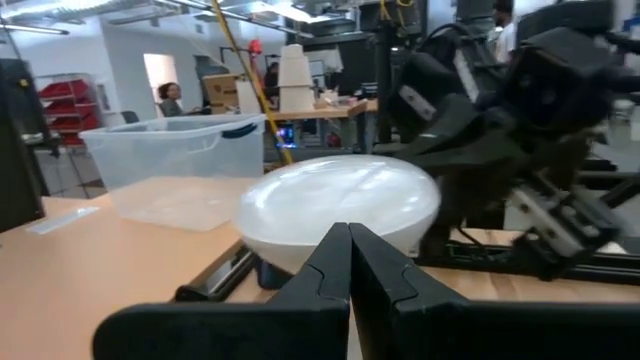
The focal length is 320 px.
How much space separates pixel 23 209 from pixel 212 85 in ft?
5.742

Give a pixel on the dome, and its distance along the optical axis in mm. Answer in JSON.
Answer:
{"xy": [340, 204], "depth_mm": 141}

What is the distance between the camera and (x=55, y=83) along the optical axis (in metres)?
4.858

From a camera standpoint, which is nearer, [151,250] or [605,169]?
[151,250]

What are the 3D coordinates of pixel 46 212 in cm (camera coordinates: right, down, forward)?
(-89.4, 9.5, 103.8)

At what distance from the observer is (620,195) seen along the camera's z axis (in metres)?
0.500

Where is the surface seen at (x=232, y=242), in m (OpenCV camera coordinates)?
(-0.208, 0.137, 0.748)

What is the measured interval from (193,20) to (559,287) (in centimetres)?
604.9

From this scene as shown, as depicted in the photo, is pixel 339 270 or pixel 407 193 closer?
pixel 339 270

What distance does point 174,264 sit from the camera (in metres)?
0.667

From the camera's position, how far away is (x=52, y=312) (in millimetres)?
547

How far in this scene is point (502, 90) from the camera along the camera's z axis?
0.731ft

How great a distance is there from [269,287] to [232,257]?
0.170 meters

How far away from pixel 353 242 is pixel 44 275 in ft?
2.749

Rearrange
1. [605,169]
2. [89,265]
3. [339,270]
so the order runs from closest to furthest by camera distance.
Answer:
[339,270] → [89,265] → [605,169]

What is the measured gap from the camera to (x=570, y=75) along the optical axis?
188 mm

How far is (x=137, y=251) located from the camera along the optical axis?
28.86 inches

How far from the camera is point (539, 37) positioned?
202 mm
